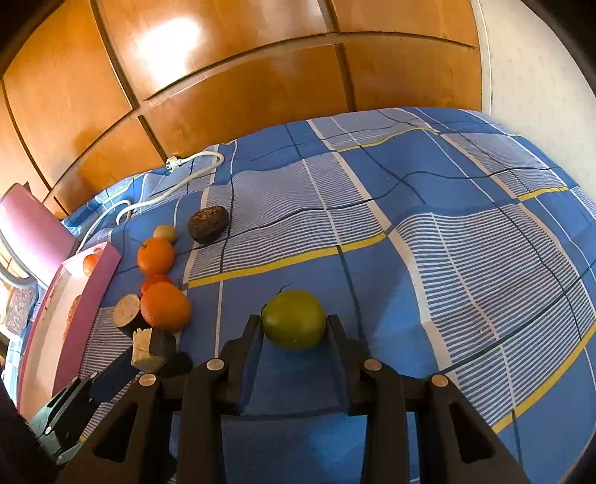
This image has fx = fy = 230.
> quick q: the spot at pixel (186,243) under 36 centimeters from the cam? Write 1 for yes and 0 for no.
1
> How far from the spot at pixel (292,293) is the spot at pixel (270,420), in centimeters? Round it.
7
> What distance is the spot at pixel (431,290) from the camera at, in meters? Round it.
0.12
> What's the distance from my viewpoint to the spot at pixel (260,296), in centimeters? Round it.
16
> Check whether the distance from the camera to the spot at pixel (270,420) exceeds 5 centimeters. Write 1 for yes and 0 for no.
1
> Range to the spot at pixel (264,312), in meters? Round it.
0.12
